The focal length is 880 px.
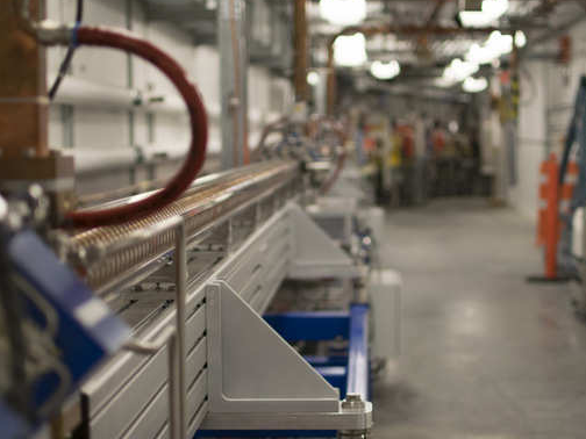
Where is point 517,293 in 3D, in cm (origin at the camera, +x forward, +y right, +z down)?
(706, 182, 60)

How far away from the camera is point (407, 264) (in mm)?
8760

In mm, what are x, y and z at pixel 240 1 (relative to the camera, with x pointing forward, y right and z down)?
(3863, -231, -952)

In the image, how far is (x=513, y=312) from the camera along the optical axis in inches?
248

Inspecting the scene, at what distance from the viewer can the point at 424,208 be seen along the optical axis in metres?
15.5

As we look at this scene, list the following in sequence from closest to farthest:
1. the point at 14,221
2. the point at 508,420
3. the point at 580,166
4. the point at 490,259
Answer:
1. the point at 14,221
2. the point at 508,420
3. the point at 580,166
4. the point at 490,259

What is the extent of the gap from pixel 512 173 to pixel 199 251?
495 inches

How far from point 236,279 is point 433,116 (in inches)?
781

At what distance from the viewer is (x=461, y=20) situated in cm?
655

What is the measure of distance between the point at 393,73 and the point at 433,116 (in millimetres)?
12253

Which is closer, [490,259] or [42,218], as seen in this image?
[42,218]

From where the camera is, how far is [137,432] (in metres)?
1.31

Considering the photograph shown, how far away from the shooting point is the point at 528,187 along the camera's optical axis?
13618mm

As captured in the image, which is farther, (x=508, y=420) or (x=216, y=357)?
(x=508, y=420)

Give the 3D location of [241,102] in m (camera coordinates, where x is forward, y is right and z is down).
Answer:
(4.09, -0.24, -0.54)

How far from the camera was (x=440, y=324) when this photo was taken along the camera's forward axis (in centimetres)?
595

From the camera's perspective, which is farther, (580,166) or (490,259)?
(490,259)

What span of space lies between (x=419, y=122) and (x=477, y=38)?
5.97m

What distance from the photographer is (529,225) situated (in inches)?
478

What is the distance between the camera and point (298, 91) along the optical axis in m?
5.63

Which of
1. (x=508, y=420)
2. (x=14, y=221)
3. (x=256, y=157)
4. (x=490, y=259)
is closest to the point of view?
(x=14, y=221)

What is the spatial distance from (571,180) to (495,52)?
5.05ft

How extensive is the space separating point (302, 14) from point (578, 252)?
2.60 metres
